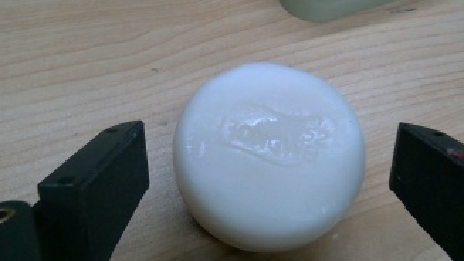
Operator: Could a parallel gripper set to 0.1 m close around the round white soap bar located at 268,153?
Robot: Yes.
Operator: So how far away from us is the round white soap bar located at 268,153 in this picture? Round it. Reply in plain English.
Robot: It's roughly 0.09 m from the lens.
